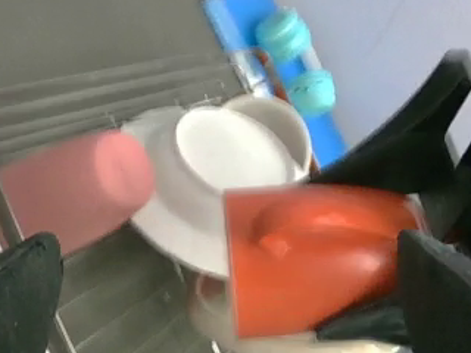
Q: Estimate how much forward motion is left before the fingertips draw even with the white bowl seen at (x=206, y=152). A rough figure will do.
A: 25cm.
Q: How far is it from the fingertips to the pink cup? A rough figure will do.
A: 22cm.
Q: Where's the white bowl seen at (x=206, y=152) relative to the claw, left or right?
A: Left.
